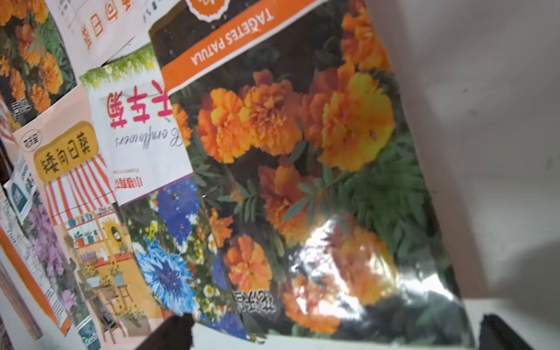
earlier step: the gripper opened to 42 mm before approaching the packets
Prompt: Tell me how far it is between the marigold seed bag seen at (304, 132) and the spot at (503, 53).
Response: Around 6.3 centimetres.

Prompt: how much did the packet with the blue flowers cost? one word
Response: unknown

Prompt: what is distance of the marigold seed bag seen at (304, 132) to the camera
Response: Around 11.5 centimetres.

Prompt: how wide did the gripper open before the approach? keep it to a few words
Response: 42 mm

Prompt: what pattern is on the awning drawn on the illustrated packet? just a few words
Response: red and white stripes

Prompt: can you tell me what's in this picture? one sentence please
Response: several colorful flower seed packets are spread out on a pale surface, with a big one showing orange marigolds in front.

